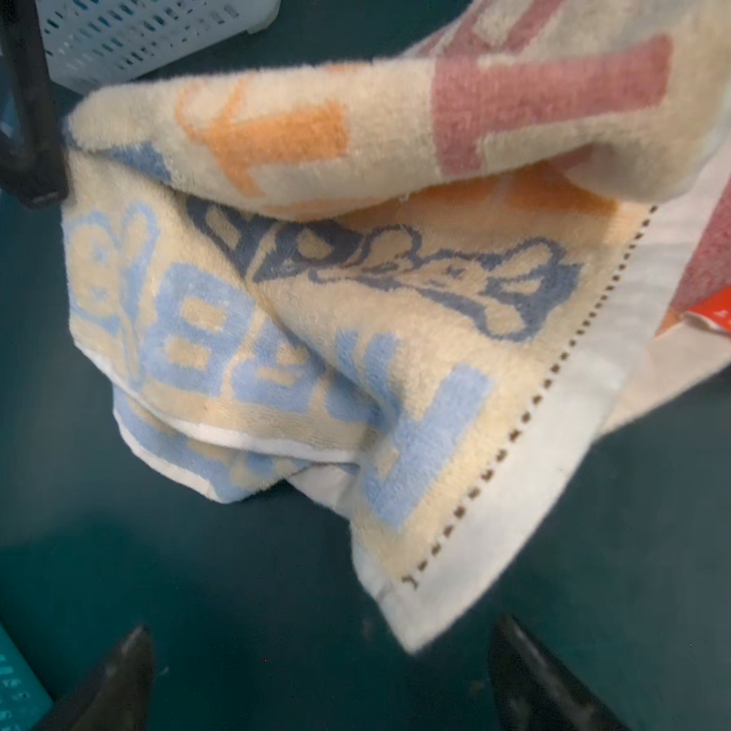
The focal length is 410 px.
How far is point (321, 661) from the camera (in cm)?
15.7
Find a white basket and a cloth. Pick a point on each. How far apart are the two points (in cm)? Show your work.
White basket: pixel (108, 41), depth ≈ 24.7 cm
Cloth: pixel (376, 257), depth ≈ 14.8 cm
Difference across the image ≈ 21.3 cm
Depth difference = 24.7 − 14.8 = 9.9 cm
Total distance = √(difference across the image² + depth difference²) = √(21.3² + 9.9²) = 23.5 cm
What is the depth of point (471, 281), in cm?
12.6
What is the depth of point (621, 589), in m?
0.117
